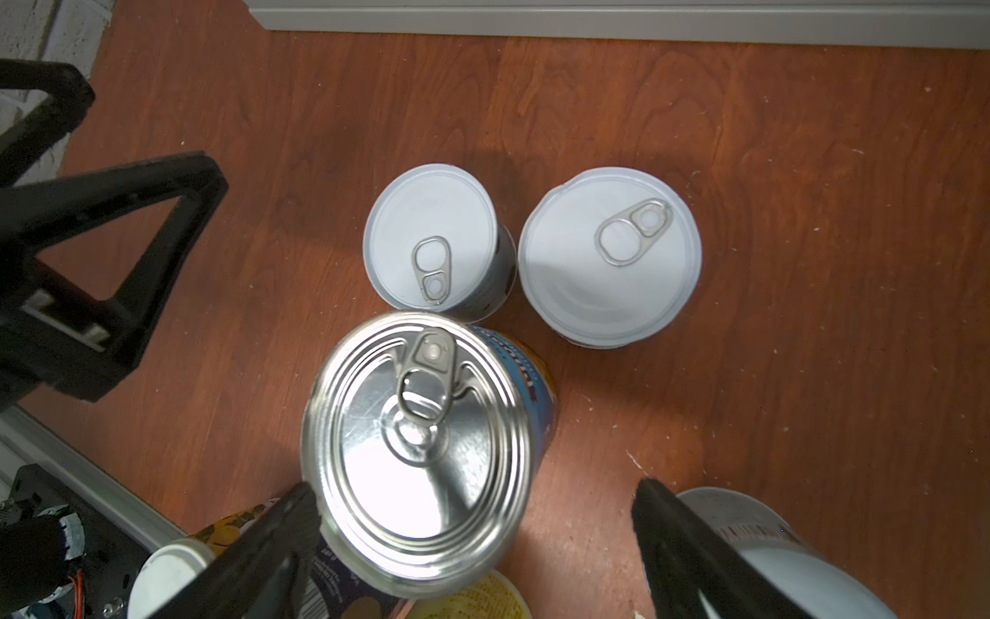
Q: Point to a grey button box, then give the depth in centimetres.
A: Grey button box not visible
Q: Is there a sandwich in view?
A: Nope
